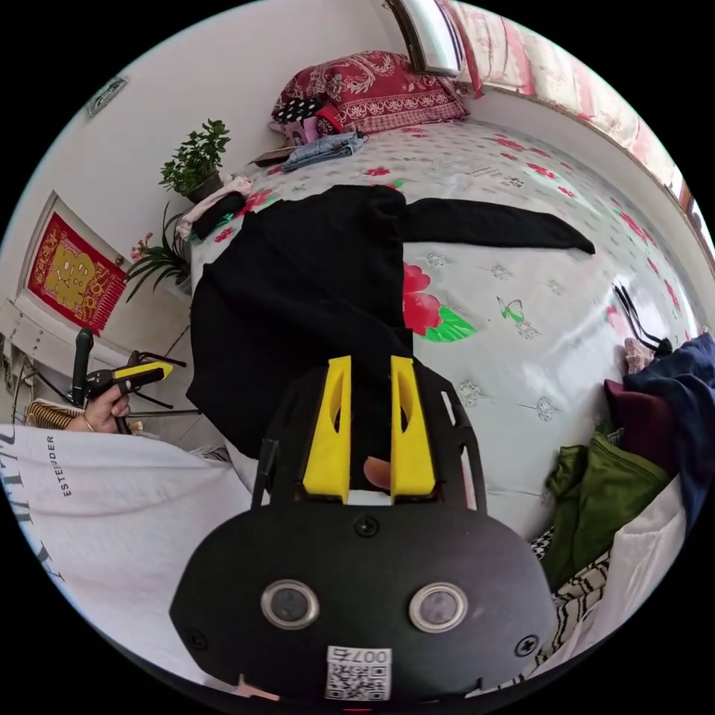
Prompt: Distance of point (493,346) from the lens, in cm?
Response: Roughly 25.8 cm.

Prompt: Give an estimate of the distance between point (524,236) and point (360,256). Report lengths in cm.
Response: Roughly 36.2 cm.

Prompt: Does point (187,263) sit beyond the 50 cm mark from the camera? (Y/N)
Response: Y.

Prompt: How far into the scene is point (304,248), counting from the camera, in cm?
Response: Roughly 40.0 cm.

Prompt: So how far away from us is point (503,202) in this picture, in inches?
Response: Roughly 14.5 in.

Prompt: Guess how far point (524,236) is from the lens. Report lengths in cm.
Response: Roughly 30.7 cm.

